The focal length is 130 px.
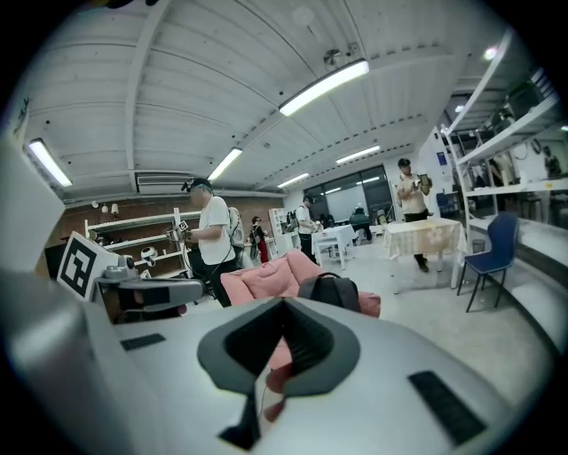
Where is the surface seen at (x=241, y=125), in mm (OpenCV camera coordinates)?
(-725, -1754, 1869)

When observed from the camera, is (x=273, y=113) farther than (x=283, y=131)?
No

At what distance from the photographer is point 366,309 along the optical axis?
1.891ft

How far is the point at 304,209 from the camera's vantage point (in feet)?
8.443

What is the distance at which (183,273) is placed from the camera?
234.7cm

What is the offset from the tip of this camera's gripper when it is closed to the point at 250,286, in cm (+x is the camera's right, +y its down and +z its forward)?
(-19.6, 28.2, 64.2)

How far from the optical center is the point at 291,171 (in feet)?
12.976

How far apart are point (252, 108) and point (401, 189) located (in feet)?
8.294

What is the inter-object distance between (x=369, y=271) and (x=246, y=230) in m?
3.812

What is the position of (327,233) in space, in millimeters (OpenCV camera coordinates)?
(801, 62, 2488)

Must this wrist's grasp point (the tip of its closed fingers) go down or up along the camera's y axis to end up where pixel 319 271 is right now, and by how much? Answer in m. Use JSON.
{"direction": "down", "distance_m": 0.239}

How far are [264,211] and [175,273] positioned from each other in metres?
3.722

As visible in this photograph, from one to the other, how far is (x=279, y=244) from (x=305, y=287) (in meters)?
4.663

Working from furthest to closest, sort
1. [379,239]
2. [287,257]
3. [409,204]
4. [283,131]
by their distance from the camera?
[379,239] > [283,131] > [409,204] > [287,257]

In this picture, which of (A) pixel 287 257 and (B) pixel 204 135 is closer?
(A) pixel 287 257

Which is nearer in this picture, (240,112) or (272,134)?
(240,112)

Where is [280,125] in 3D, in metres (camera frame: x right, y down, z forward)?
(-0.074, -1.908, 2.094)

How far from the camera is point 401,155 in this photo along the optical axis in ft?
10.537

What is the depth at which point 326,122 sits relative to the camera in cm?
214.8

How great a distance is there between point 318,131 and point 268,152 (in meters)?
1.240

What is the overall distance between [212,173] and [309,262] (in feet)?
8.926

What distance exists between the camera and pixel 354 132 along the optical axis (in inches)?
100.72

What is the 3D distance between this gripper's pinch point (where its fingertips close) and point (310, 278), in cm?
61.0

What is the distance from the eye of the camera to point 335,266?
2.692 metres

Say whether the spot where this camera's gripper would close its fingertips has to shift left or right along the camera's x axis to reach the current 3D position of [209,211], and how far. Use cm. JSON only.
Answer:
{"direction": "left", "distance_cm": 69.1}

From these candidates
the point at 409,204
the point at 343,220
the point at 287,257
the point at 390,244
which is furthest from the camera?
the point at 343,220

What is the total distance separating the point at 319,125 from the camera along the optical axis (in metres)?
2.246
